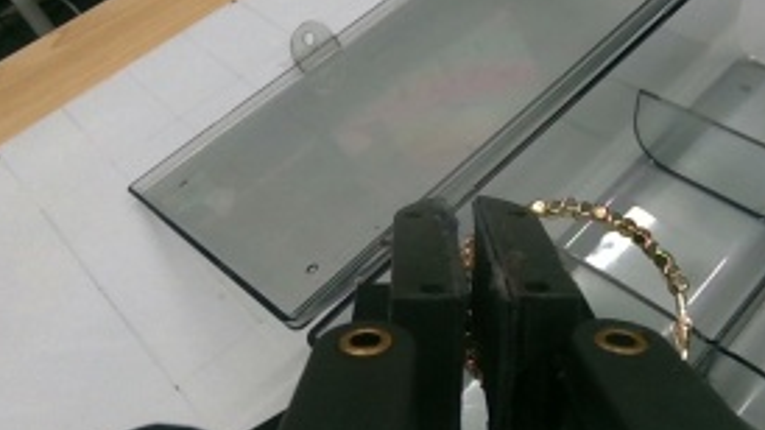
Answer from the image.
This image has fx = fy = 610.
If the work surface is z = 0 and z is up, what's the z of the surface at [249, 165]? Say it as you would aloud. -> zero centimetres
